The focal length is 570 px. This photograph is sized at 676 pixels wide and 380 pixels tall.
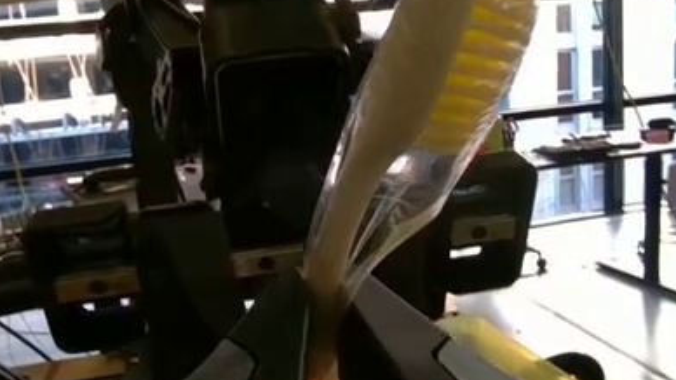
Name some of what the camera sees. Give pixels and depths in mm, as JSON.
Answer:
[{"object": "pale yellow toothbrush", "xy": [427, 86], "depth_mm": 83}]

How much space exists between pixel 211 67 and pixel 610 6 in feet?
15.350

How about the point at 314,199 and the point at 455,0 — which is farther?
the point at 314,199

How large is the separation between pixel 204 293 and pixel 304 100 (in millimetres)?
77

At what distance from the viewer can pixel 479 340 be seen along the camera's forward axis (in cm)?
65.6

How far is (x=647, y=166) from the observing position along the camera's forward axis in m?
3.047

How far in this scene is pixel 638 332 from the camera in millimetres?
2643

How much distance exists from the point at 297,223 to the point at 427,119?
13.0 centimetres

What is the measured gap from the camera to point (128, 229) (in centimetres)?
19.4

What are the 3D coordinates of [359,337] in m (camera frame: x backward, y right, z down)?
(-0.079, 0.003, 0.020)

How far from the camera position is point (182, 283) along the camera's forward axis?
17.3 cm

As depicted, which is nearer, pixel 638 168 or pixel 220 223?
pixel 220 223

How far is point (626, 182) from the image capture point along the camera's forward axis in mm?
4471

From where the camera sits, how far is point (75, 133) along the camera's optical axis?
3.243 metres

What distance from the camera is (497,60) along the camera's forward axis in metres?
0.085

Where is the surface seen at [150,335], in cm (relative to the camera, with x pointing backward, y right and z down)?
(-18.7, -6.4, 5.0)

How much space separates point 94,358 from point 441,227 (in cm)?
68.2

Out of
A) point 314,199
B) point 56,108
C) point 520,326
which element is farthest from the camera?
point 56,108
